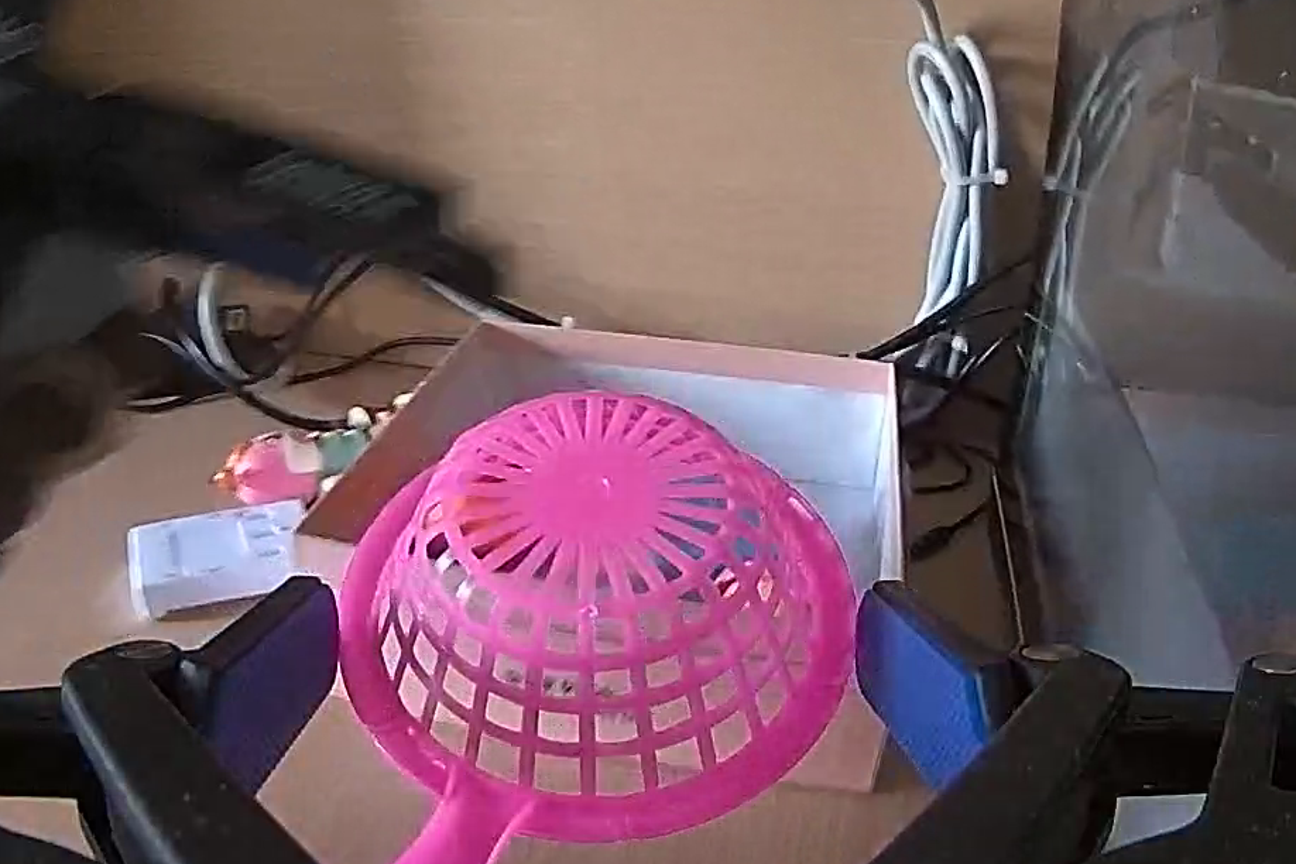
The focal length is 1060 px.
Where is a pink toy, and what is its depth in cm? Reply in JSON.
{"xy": [597, 624], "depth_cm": 12.5}
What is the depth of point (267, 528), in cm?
43.6
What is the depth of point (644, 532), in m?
0.131
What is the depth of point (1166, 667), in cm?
22.2
